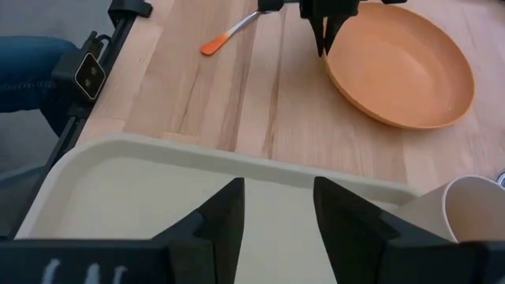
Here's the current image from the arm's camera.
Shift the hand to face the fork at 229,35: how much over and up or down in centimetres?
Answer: left 4.7 cm and up 7.3 cm
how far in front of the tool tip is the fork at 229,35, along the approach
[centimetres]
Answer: 33.1 cm
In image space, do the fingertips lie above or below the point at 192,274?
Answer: above
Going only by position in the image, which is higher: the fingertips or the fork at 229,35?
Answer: the fork at 229,35
